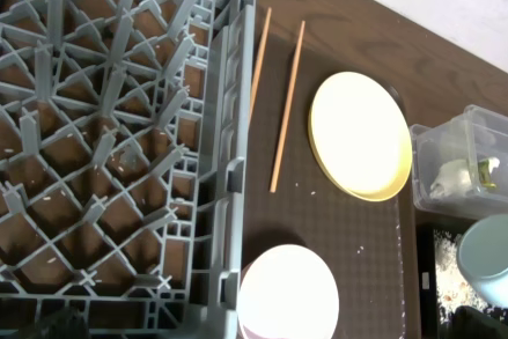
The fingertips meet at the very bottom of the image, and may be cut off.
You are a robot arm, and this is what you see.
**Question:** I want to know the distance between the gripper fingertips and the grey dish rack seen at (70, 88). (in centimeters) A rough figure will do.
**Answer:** Something like 34 centimetres.

